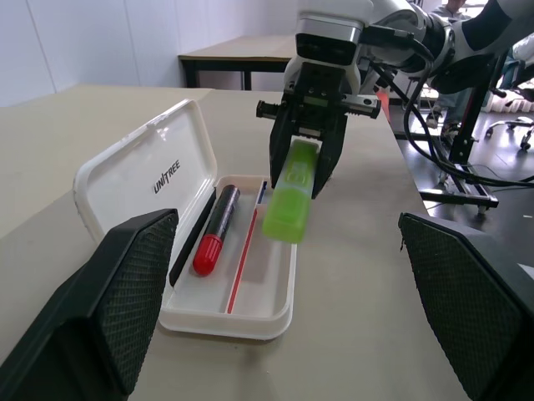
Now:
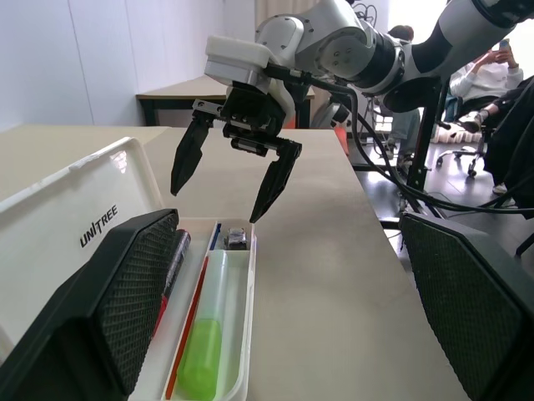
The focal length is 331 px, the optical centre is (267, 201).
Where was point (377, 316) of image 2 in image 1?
hidden
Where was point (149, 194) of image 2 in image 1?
[204, 152]
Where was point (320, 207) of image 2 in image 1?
[360, 171]
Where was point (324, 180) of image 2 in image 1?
[365, 145]
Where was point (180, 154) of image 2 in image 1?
moved
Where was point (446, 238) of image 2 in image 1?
on the gripper
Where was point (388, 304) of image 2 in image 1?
hidden
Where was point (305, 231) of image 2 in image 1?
[345, 193]
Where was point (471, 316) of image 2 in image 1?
on the gripper
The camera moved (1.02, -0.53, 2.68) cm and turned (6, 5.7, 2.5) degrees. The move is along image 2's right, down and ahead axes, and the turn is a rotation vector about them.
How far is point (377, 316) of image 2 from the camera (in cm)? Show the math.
Same point in image 1: hidden, so can't triangulate
Depth by eye ≈ 24.1 cm
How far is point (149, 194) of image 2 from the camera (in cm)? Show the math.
Same point in image 1: (204, 152)
Lens distortion: small
Without the rotation = (204, 152) rotated by (-6, -5.7, -2.5) degrees = (169, 190)
Parallax in x = 169 − 149 = 20 px
Pixels from centre = 169 − 267 = -98 px
Depth = (focal length × move right − pixels from centre × move ahead) ÷ parallax = (331 × 1.02 − (-98) × 2.68) ÷ 20 = (337.62 − (-262.64)) ÷ 20 = 600.26 ÷ 20 = 30.0 cm
